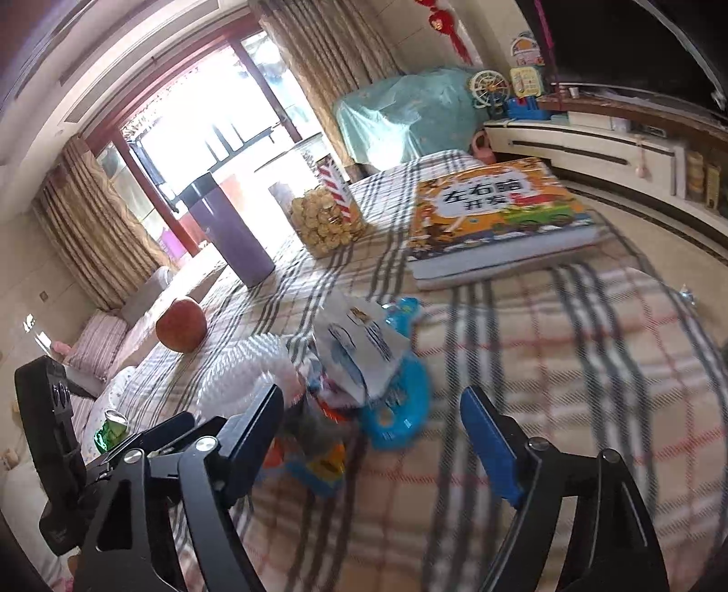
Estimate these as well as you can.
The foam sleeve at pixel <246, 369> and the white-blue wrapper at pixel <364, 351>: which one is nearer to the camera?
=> white-blue wrapper
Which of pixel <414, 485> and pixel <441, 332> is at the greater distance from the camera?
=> pixel <441, 332>
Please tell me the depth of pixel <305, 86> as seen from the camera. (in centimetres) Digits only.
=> 167.3
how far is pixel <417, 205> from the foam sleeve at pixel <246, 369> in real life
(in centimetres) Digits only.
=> 23.0
